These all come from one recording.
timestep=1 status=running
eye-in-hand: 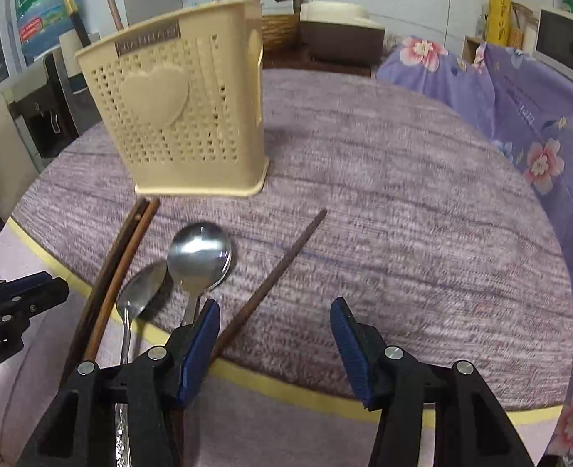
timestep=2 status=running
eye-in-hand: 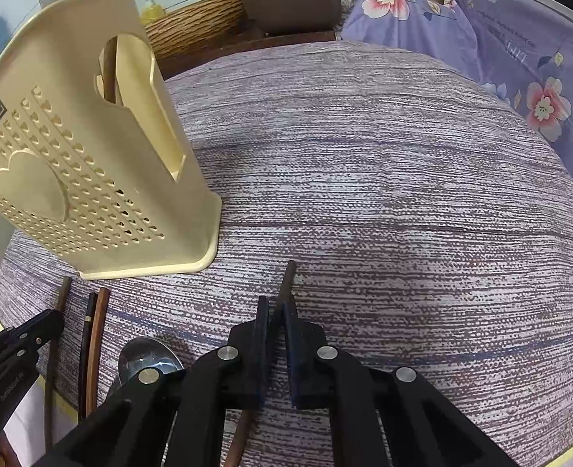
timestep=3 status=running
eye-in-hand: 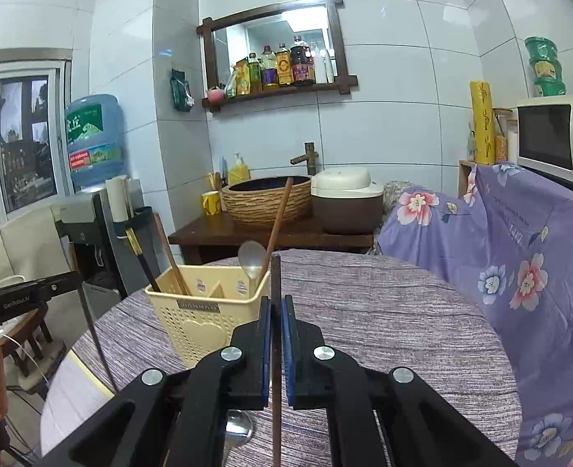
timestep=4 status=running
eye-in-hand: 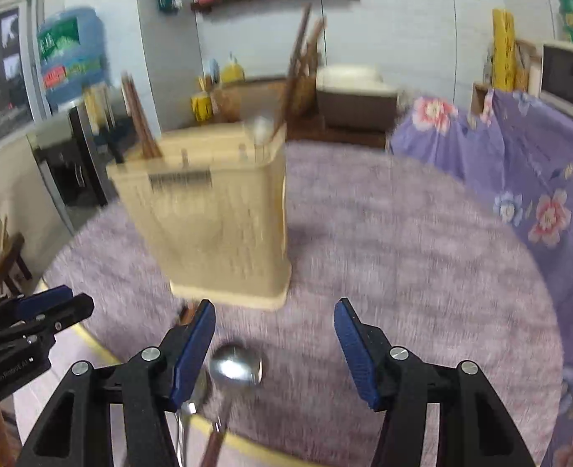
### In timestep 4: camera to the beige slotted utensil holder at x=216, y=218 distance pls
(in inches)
The estimated depth of the beige slotted utensil holder at x=216, y=218 from the camera is 7.1 inches.

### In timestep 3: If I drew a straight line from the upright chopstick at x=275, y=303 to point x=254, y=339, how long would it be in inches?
The upright chopstick at x=275, y=303 and point x=254, y=339 are 1.6 inches apart.

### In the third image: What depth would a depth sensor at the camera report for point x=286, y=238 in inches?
From the lens, point x=286, y=238 is about 32.9 inches away.

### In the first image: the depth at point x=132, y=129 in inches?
Point x=132, y=129 sits 6.6 inches from the camera.

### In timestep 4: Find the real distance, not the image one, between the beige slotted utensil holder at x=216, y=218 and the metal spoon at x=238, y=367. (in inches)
The Euclidean distance from the beige slotted utensil holder at x=216, y=218 to the metal spoon at x=238, y=367 measures 4.6 inches.

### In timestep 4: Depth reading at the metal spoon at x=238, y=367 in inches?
From the look of it, the metal spoon at x=238, y=367 is 7.1 inches from the camera.

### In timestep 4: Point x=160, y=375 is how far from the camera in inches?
Relative to the camera, point x=160, y=375 sits at a depth of 2.6 inches.

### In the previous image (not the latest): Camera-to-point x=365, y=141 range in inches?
The range from the camera to point x=365, y=141 is 43.2 inches.

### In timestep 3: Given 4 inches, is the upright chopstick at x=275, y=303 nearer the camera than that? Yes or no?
no

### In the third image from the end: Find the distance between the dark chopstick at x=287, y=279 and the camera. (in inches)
The camera's distance to the dark chopstick at x=287, y=279 comes out to 5.4 inches.

